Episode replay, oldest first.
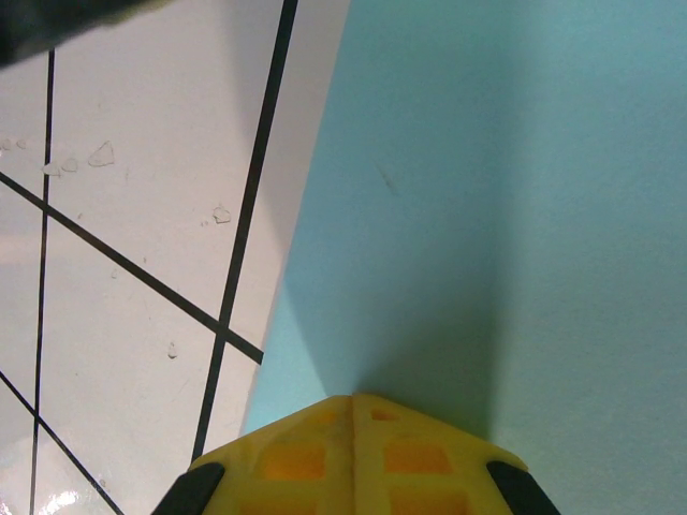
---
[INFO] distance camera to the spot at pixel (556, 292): 70 mm
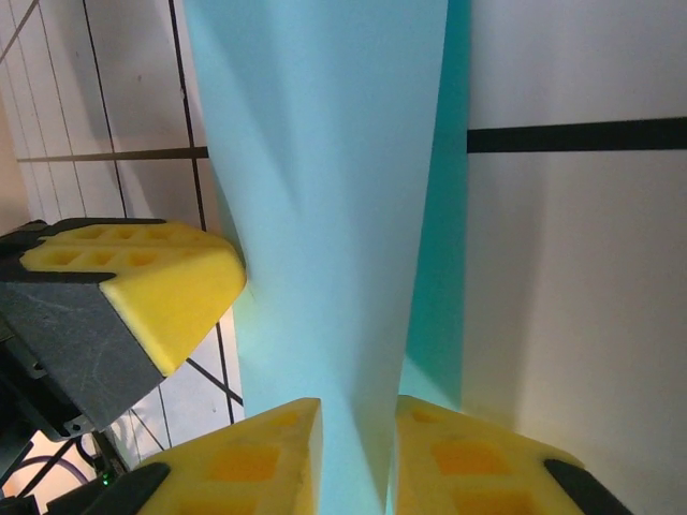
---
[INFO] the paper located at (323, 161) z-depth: 99 mm
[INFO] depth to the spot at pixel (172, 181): 176 mm
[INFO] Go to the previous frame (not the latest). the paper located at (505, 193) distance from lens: 72 mm
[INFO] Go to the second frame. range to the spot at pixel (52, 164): 361 mm
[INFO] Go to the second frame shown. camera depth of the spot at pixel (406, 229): 86 mm
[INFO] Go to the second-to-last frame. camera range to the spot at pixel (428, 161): 78 mm
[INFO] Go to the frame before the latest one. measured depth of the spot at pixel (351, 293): 91 mm
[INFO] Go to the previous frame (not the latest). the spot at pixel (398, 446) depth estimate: 71 mm
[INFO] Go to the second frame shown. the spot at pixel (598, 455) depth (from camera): 70 mm
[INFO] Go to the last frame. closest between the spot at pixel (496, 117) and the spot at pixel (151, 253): the spot at pixel (496, 117)
